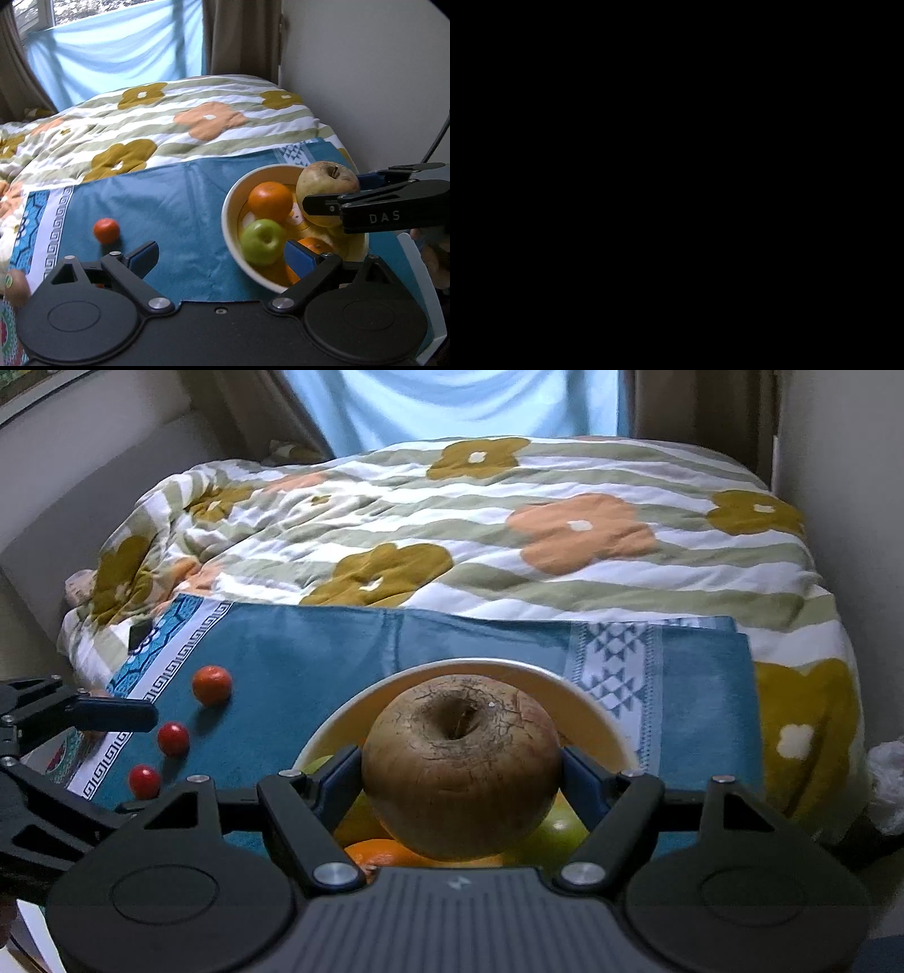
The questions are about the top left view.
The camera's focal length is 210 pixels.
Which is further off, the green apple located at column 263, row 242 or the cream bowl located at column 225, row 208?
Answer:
The cream bowl
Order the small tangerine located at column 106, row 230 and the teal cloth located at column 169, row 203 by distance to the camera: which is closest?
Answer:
The small tangerine
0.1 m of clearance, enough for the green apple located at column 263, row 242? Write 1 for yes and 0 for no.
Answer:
1
